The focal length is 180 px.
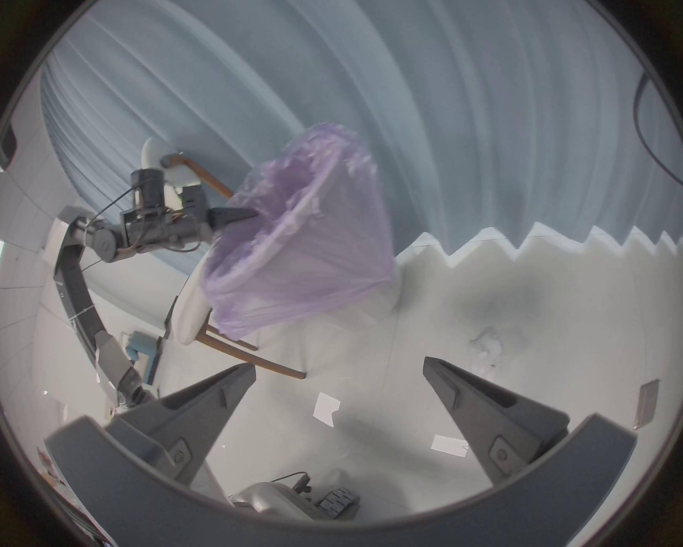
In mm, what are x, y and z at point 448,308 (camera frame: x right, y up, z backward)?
(309, -99, -471)

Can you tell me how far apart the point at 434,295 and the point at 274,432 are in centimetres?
76.4

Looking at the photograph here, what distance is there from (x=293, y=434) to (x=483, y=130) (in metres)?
1.01

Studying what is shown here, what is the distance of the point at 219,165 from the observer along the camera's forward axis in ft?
1.55

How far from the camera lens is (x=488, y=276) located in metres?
0.44

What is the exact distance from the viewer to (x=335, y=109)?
30.2 cm

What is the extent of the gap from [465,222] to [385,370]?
0.47 meters

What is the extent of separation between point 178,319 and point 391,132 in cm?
65.2

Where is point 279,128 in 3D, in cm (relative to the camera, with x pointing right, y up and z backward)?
(-15.5, 37.4, -38.4)

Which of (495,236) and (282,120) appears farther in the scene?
(495,236)

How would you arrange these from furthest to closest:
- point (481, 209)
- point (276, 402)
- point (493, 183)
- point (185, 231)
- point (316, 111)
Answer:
point (276, 402) > point (481, 209) > point (493, 183) > point (316, 111) > point (185, 231)

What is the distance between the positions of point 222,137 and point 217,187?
0.449ft

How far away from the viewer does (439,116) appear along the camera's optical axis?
239mm

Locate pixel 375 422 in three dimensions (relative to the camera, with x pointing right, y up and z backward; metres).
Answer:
(0.096, -0.407, -0.413)

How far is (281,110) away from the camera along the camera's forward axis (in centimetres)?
28.0

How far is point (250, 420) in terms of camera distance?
632mm

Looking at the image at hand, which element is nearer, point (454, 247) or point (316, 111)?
point (316, 111)

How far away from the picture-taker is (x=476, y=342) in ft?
1.19

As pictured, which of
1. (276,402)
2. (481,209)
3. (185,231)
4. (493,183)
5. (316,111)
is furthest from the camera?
(276,402)

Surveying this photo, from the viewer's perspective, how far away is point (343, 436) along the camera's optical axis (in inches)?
16.91

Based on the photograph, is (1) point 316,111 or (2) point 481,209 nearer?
(1) point 316,111

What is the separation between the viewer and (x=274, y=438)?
530 millimetres

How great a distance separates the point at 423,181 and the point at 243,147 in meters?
0.45
